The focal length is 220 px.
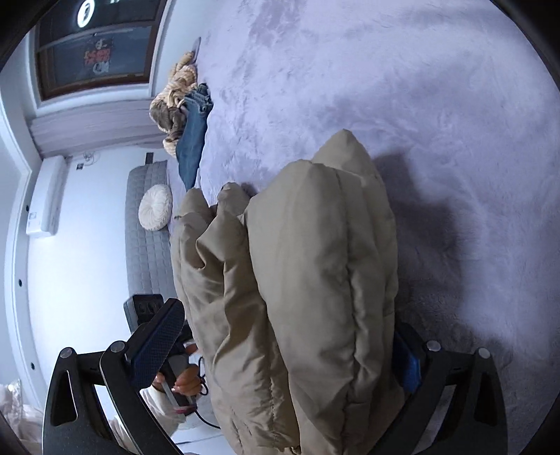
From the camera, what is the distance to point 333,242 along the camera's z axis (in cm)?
7.0

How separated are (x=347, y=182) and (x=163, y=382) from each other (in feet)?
1.226

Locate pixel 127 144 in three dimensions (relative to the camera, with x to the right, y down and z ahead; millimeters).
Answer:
(-1641, -1049, 1824)

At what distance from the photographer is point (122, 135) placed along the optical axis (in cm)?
166.3

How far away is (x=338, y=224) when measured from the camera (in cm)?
7.0

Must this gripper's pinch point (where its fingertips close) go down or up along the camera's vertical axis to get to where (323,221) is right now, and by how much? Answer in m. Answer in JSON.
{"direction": "up", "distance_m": 0.042}

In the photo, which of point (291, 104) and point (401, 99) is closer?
point (401, 99)

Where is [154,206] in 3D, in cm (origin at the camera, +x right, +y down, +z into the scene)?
(-90.5, -24.0, 143.5)

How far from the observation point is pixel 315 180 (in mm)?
72

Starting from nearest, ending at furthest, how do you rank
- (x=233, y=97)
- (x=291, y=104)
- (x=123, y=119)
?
(x=291, y=104)
(x=233, y=97)
(x=123, y=119)

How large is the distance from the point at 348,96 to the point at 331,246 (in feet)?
0.397

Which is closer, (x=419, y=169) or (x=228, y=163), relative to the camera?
(x=419, y=169)

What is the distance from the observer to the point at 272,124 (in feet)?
0.762

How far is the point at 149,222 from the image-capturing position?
1432mm

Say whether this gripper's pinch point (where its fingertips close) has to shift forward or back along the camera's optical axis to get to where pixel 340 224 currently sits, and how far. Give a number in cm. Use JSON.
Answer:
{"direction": "back", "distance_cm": 5.9}

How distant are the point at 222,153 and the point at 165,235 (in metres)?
1.382

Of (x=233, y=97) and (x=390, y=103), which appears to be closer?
(x=390, y=103)

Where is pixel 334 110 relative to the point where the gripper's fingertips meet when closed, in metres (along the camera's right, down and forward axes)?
(0.045, -0.133, 0.008)

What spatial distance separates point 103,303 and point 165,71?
208.1 cm

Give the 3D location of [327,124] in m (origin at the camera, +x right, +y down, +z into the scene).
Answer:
(0.042, -0.089, 0.147)

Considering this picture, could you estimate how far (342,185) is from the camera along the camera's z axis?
0.074m

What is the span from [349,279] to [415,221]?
0.061 metres

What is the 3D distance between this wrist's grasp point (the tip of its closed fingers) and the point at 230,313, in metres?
0.034

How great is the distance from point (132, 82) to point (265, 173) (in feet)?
7.259

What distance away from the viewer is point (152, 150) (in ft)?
6.616

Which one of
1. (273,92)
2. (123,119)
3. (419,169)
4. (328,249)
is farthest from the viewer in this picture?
(123,119)

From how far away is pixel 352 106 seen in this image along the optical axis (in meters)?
0.122
